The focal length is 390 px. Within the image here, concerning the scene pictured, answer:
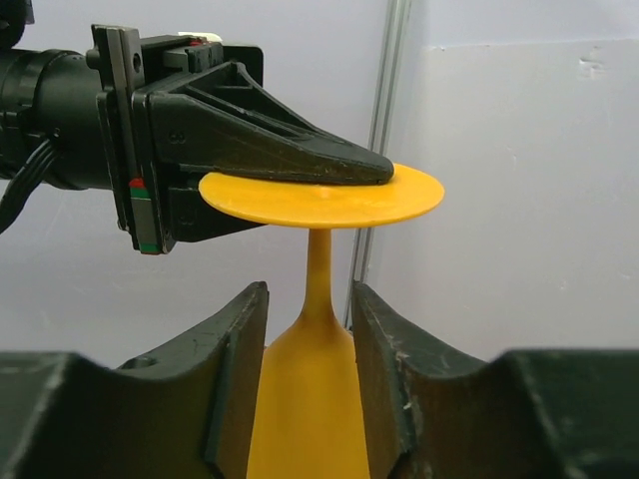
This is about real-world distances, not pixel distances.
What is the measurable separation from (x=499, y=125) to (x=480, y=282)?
24.1 centimetres

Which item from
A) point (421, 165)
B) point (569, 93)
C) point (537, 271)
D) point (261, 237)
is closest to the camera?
point (569, 93)

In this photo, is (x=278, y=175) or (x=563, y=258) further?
(x=563, y=258)

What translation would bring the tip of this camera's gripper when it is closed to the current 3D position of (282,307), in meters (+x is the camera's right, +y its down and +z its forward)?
(-0.067, 0.121, 0.702)

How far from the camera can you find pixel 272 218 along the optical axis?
10.2cm

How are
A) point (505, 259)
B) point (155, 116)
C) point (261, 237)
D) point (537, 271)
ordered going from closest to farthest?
point (155, 116) → point (537, 271) → point (505, 259) → point (261, 237)

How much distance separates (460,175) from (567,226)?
0.190m

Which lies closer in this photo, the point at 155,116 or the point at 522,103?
the point at 155,116

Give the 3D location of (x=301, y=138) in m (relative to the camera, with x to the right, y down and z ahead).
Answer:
(-0.005, -0.038, 0.142)

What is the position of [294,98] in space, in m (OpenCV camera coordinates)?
(-0.037, -0.265, 0.712)

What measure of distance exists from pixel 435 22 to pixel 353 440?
71.8cm

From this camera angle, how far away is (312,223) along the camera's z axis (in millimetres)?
100

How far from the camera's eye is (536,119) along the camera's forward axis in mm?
522

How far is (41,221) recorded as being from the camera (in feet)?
1.973

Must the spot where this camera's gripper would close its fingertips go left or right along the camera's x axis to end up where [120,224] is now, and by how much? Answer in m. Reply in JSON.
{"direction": "left", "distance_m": 0.070}

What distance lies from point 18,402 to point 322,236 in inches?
3.98

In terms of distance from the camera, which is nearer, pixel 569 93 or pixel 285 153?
pixel 285 153

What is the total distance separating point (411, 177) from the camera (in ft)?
0.454

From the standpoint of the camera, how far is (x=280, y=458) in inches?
5.64

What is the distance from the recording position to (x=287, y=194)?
0.120 m

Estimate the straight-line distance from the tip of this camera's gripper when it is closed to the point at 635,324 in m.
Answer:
0.469

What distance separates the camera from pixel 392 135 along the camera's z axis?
784mm

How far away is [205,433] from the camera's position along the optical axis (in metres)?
0.067

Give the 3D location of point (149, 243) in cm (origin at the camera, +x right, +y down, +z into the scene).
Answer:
(-6.2, 0.0, 14.8)

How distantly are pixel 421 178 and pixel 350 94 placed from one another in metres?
0.674

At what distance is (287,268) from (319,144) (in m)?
0.692

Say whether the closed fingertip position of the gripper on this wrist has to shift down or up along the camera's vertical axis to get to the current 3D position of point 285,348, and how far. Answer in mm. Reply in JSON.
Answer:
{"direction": "down", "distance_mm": 21}
